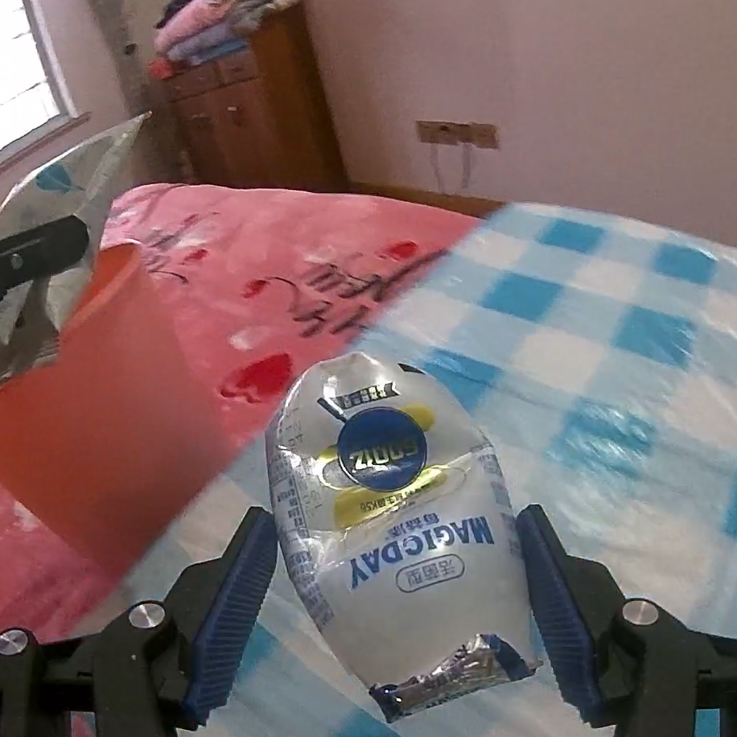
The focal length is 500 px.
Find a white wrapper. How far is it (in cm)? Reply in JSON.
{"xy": [390, 500], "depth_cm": 11.0}
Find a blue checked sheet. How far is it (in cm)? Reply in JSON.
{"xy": [721, 423], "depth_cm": 26.4}
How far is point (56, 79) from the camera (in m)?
1.748
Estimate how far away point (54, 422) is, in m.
0.242
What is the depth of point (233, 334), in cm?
64.3
